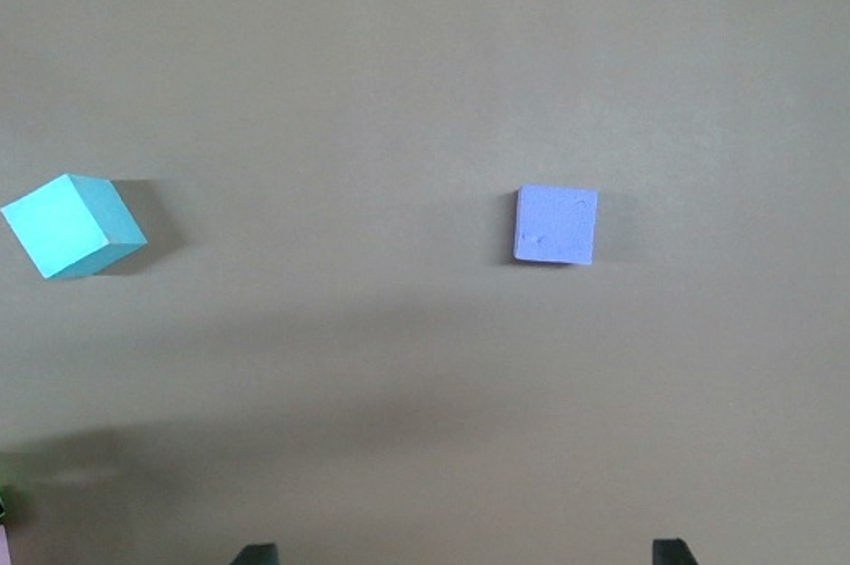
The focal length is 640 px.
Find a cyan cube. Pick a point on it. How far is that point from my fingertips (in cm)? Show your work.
Where the fingertips would meet: at (468, 549), depth ≈ 16.4 cm
Cyan cube: at (76, 227), depth ≈ 48.5 cm
Forward = object depth − fingertip depth = 48.5 − 16.4 = 32.1 cm
Right of the fingertips ≈ -32.5 cm
Down from the fingertips ≈ -13.1 cm
Total distance = √(forward² + right² + down²) = √(32.1² + (-32.5)² + (-13.1)²) = 47.5 cm
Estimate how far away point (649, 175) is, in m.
0.561
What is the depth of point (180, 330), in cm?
55.8
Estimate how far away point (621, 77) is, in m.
0.550
